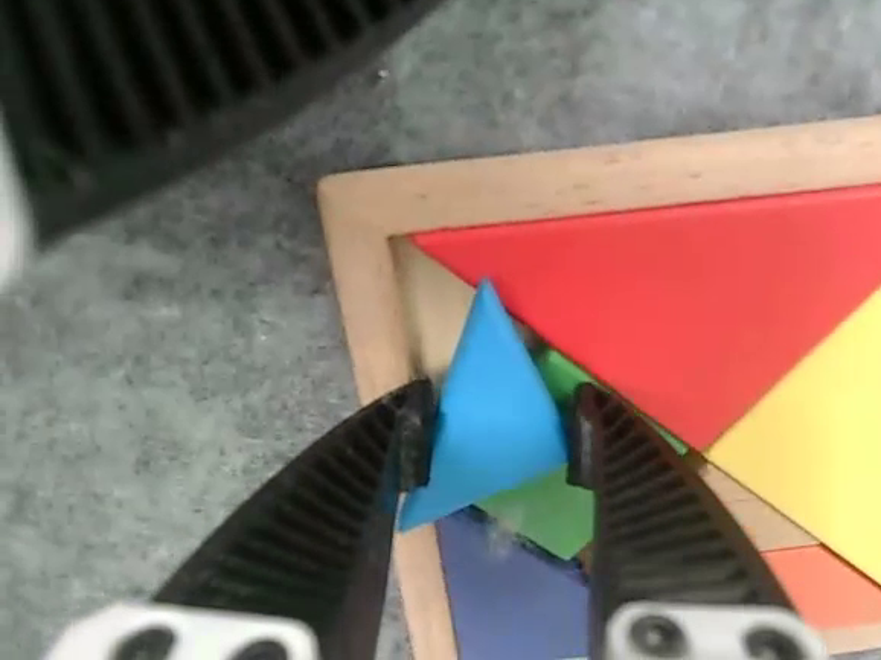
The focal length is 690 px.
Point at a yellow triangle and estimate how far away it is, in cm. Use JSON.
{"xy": [842, 445], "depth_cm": 13.9}
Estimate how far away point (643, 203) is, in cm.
11.7
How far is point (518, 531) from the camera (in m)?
0.140
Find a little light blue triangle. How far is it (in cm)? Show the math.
Pixel: (499, 438)
Edges: (439, 404), (564, 445)
Size in pixels = √((564 - 439)² + (445 - 404)²) = 132 px
Actual size ≈ 2.2 cm
Depth = focal length · actual size / size in pixels = 690 · 2.2 / 132 = 11.5 cm
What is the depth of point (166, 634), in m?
0.072
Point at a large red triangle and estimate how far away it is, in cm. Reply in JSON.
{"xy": [689, 305], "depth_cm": 12.3}
